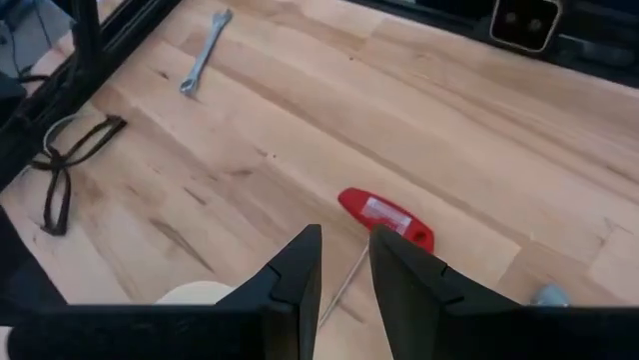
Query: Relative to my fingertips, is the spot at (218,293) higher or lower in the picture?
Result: lower
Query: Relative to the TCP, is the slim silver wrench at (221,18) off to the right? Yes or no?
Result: no
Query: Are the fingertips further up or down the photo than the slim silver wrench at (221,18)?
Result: down
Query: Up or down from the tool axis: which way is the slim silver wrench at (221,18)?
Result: up
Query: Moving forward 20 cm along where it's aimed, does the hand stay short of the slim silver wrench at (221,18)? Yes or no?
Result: yes
